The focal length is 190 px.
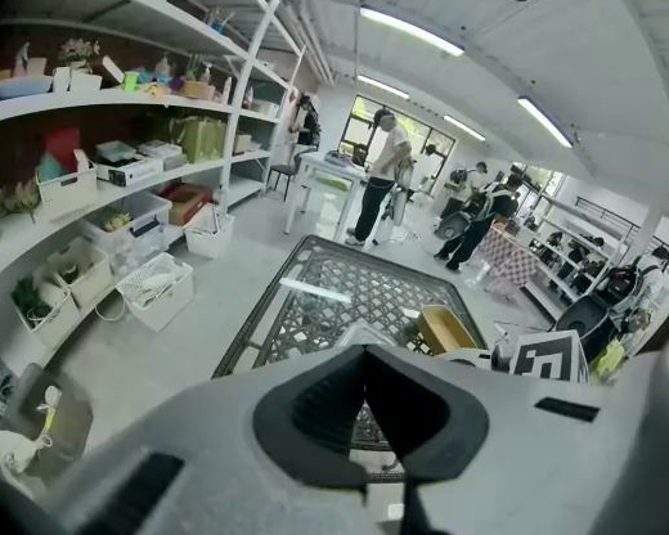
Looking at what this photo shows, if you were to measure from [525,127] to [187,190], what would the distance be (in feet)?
16.85

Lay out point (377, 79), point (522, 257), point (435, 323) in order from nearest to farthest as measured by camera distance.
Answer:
point (435, 323) < point (522, 257) < point (377, 79)

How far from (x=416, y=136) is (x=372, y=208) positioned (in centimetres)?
412.7

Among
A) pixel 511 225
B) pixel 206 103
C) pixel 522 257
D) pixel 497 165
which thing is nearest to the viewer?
pixel 206 103

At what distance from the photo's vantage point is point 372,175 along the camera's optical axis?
1726 millimetres

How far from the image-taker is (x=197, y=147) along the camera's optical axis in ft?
3.39

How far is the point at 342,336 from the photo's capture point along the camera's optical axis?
1.254ft

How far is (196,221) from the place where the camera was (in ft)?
4.34

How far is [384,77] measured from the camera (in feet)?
9.28

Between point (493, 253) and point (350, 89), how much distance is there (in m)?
5.18

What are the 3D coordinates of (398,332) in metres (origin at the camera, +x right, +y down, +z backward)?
(0.154, 0.164, -0.454)

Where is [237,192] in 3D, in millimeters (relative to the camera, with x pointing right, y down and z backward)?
(-1091, -808, -1977)

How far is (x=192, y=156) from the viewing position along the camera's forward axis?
3.445 ft

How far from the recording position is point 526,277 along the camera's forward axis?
190.0cm

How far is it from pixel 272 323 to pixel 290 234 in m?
1.67

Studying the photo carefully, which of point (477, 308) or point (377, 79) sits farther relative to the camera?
point (377, 79)

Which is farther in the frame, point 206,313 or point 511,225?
point 511,225

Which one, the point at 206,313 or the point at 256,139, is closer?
the point at 206,313

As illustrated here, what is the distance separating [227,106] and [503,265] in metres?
3.29

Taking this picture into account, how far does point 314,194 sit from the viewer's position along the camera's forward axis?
10.447 ft

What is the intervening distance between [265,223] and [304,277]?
65.98 inches

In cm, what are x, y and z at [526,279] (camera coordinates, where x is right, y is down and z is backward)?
(261.6, 23.0, -191.8)

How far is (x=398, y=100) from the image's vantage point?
379.5cm
